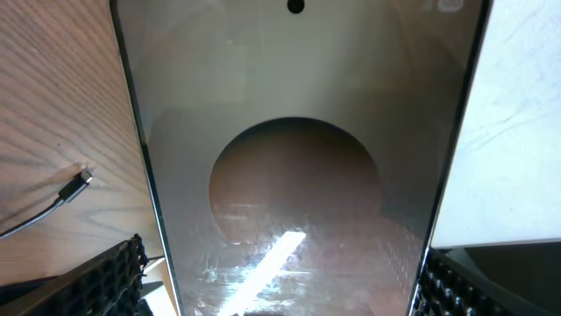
[INFO] pixel (110, 90) depth (from camera): 18 centimeters
[INFO] pixel (122, 24) range from camera: 7 centimeters
[INFO] pixel (108, 274) depth value: 7 centimeters
[INFO] pixel (175, 80) vs pixel (344, 299) closest: pixel (175, 80)
[INFO] pixel (195, 89) depth value: 8 centimeters
[INFO] depth reading for pixel (443, 232): 84 centimeters
[INFO] spatial distance pixel (443, 232) to pixel (195, 89): 95 centimeters
